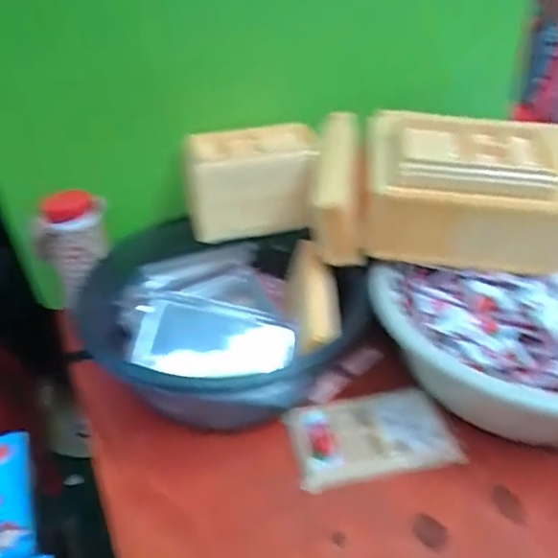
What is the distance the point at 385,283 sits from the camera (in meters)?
0.516

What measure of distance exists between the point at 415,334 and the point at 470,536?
166 millimetres

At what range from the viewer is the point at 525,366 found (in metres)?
0.455

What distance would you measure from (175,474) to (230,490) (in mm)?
53

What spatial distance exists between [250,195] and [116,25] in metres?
0.228

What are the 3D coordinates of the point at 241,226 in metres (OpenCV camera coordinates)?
(-0.039, -0.053, 0.558)

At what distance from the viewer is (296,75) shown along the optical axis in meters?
0.402

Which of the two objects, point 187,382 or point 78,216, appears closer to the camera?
point 187,382

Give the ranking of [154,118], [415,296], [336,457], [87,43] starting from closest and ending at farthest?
[87,43] < [336,457] < [415,296] < [154,118]

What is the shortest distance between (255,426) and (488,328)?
0.724ft

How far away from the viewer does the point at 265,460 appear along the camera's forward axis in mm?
468

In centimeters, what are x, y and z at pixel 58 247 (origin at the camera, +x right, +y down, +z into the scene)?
(-21.8, -3.1, 54.0)

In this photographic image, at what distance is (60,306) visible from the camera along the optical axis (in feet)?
2.036

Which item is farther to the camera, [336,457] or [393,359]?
[393,359]

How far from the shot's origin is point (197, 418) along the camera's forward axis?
1.580 feet

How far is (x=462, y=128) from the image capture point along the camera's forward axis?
0.491m

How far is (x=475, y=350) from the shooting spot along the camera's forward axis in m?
0.455

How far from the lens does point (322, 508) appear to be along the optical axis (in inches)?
16.90

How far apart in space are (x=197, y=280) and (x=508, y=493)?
0.346 m

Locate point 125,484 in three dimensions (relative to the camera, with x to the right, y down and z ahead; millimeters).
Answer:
(-129, 173, 458)

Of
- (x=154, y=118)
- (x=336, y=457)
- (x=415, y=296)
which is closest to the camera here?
(x=336, y=457)

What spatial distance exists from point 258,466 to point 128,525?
0.112 meters

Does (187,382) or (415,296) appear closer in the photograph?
(187,382)
